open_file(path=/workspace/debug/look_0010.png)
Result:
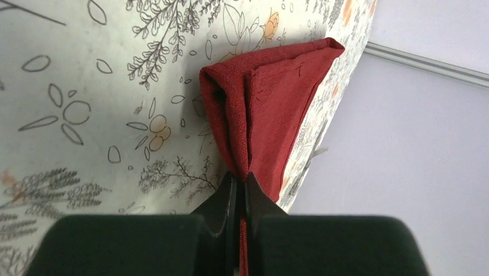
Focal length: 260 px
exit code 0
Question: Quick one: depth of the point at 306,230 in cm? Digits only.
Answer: 3.3

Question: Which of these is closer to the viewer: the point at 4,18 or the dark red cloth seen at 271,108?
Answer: point at 4,18

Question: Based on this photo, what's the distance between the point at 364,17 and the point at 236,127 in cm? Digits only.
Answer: 52.3

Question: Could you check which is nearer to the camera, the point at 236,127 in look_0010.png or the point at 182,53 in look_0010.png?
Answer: point at 182,53 in look_0010.png

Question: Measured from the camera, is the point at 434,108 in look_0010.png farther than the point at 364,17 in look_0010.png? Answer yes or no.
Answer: Yes.

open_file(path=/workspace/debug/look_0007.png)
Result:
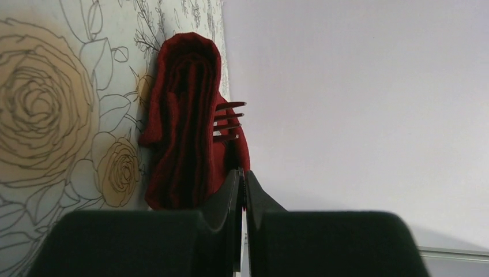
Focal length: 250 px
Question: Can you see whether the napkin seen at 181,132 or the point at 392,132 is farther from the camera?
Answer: point at 392,132

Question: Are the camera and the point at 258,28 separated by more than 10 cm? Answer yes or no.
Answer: Yes.

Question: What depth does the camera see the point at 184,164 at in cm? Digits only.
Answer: 11.5

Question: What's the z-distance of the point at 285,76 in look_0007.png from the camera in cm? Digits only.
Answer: 34.1

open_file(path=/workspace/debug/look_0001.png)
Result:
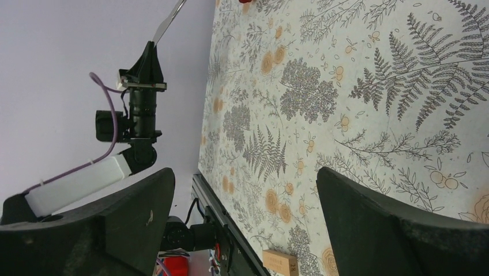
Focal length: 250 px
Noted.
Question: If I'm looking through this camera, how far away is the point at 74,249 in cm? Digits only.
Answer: 6.3

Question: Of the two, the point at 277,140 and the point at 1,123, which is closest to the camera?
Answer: point at 277,140

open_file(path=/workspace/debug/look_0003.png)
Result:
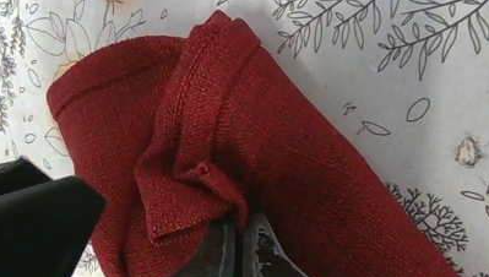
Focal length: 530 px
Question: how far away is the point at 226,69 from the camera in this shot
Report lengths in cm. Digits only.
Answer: 14.1

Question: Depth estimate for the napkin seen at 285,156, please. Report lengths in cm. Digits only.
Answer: 13.6

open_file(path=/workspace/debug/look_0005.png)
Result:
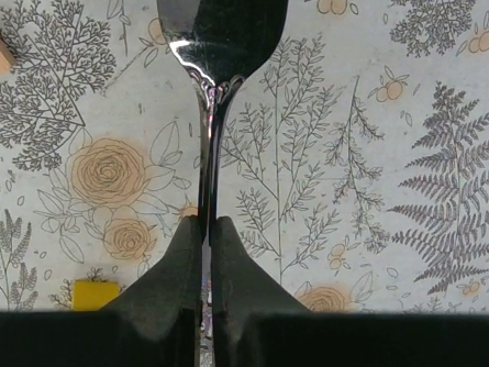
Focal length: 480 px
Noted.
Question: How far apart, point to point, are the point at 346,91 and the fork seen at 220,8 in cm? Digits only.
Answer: 15.2

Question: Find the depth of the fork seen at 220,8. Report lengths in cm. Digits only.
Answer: 12.6

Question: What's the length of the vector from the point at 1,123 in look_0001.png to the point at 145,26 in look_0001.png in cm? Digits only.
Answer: 45.4

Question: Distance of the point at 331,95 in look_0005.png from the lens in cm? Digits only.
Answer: 26.3

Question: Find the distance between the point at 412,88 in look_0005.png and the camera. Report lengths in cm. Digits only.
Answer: 27.6

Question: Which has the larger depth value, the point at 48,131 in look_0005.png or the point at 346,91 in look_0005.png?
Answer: point at 346,91 in look_0005.png

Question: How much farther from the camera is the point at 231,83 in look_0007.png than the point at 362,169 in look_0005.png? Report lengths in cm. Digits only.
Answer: 6.9

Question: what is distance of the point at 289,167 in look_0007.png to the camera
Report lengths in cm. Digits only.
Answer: 52.5

